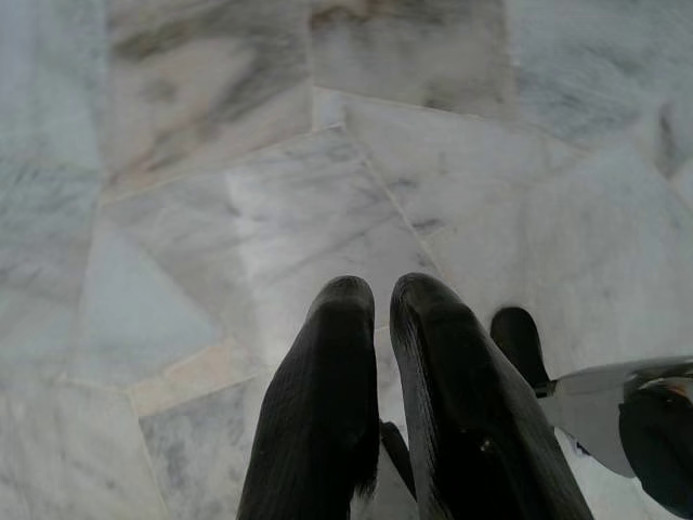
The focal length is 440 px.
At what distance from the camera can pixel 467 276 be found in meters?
0.678

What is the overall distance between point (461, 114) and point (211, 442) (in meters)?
0.644

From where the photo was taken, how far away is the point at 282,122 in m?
0.699

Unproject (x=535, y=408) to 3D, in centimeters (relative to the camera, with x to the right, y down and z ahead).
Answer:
(2.7, 2.1, 6.4)

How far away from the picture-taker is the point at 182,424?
67.4 cm

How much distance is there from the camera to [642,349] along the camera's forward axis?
0.677 meters

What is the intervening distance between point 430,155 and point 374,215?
13.1 centimetres

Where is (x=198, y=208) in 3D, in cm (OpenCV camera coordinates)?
(-24.1, -8.4, 69.1)

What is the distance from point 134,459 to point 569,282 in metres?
0.724

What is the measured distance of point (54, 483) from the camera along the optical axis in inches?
26.55

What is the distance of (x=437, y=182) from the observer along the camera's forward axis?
690 millimetres

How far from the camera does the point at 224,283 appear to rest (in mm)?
683

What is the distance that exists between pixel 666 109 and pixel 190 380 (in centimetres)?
87.8

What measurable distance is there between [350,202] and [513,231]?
10.18 inches

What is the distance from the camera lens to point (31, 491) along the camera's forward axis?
67.4 cm

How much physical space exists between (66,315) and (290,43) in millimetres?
563

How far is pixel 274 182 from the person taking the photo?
2.267ft

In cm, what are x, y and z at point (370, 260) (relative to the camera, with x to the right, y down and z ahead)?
(3.0, -0.2, 68.0)
